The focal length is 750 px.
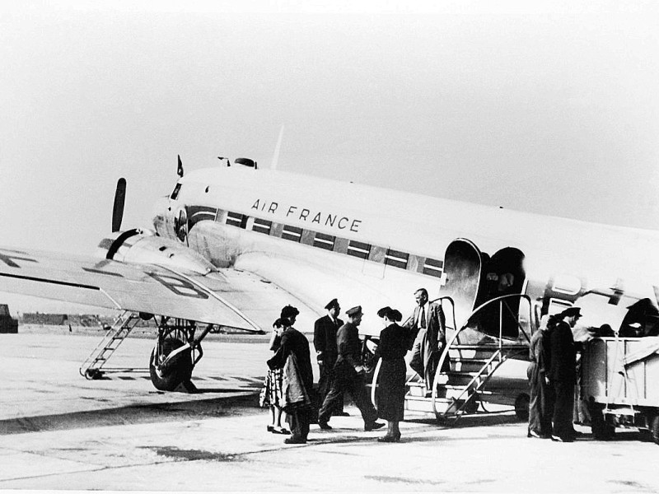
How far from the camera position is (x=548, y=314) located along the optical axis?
965cm

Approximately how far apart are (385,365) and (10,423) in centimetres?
471

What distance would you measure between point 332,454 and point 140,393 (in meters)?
5.24

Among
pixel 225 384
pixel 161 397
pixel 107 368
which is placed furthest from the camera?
pixel 107 368

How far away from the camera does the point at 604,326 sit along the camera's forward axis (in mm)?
9195

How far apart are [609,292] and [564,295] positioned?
54 cm

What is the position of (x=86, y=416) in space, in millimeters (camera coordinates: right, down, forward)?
(-3180, 2219, 9820)

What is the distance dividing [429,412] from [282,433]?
205 cm

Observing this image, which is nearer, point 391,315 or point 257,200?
point 391,315

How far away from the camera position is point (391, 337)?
895 cm

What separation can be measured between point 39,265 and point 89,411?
214 centimetres

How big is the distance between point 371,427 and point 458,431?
42.4 inches

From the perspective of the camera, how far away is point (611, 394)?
8773 mm

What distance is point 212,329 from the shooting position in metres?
12.8

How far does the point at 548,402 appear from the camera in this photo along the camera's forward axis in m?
8.96

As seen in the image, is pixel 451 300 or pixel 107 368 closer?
pixel 451 300

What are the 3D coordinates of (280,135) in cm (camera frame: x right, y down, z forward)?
(-74, -169, 1138)

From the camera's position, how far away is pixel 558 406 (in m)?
8.94

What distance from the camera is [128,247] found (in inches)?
519

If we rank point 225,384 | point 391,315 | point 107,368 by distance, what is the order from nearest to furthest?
point 391,315
point 225,384
point 107,368

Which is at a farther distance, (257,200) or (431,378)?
(257,200)

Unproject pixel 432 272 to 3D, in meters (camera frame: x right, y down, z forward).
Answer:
(1.49, 0.37, 10.91)

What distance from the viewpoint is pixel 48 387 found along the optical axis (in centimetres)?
1288
